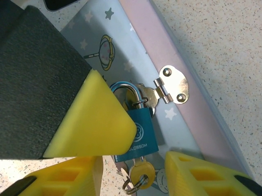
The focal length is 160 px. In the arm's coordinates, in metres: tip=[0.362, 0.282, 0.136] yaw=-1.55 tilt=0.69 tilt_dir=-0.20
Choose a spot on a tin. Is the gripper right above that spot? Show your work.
Tin: pixel (123, 38)
Where the gripper would land: (134, 159)
Offset right in the picture ≈ -0.007 m
Offset up in the picture ≈ 0.073 m
Picture right, in the arm's axes = (cos(yaw), sin(yaw)) = (cos(-1.55), sin(-1.55)) = (0.021, -1.000)
Picture up, in the arm's axes = (-sin(yaw), cos(yaw)) = (1.000, 0.021)
Move = offset right · picture right + offset up · picture up = -0.007 · (0.021, -1.000) + 0.073 · (1.000, 0.021) = (0.073, 0.009) m
New position = tip + move = (0.362, 0.282) + (0.073, 0.009) = (0.435, 0.291) m
Distance to move = √(0.073² + 0.009²) = 0.074 m
Lined up (within 0.02 m)? 0.074 ≥ 0.02, so no
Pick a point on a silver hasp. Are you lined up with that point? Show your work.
Silver hasp: pixel (172, 85)
Where the gripper would land: (134, 159)
Offset right in the picture ≈ 0.020 m
Offset up in the picture ≈ 0.041 m
Picture right, in the arm's axes = (cos(yaw), sin(yaw)) = (cos(-1.55), sin(-1.55)) = (0.021, -1.000)
Picture up, in the arm's axes = (-sin(yaw), cos(yaw)) = (1.000, 0.021)
Move = offset right · picture right + offset up · picture up = 0.020 · (0.021, -1.000) + 0.041 · (1.000, 0.021) = (0.041, -0.019) m
New position = tip + move = (0.362, 0.282) + (0.041, -0.019) = (0.403, 0.263) m
Distance to move = √(0.041² + (-0.019)²) = 0.045 m
Lined up (within 0.02 m)? 0.045 ≥ 0.02, so no
